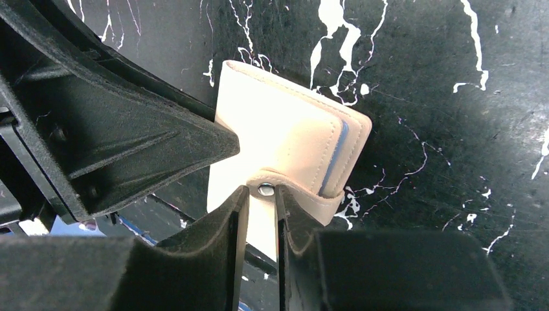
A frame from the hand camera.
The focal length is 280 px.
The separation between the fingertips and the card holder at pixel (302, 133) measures 0.04 metres.
